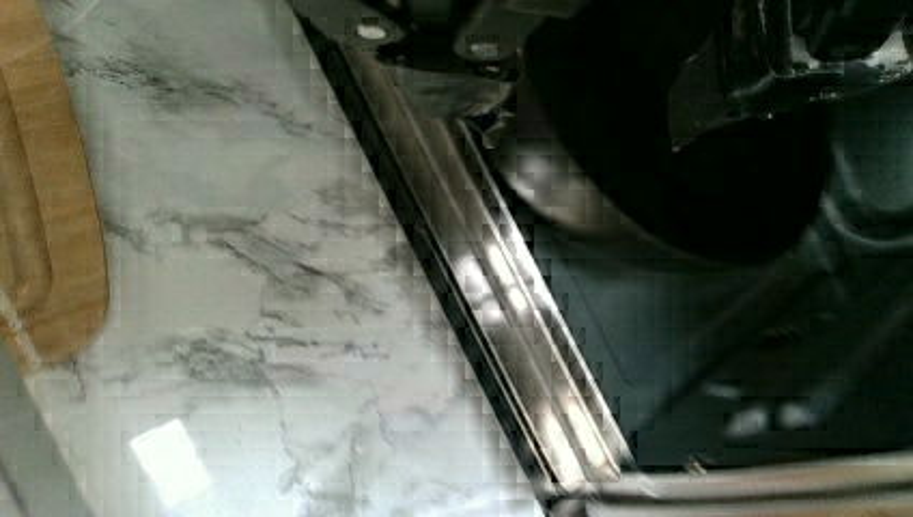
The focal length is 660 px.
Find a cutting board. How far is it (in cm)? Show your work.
Location: (52, 246)
Opposite edges: (53, 50), (53, 362)
Span in the image = 362 - 50 = 312 px
Real span ≈ 9.9 cm
Depth = focal length × real span / span in the image = 660 × 9.9 / 312 = 20.9 cm
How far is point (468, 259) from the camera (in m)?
0.25
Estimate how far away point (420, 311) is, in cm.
27.8
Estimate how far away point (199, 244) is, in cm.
24.1
